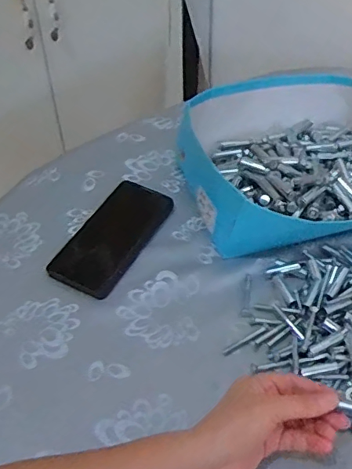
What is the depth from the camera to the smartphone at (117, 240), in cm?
58.9
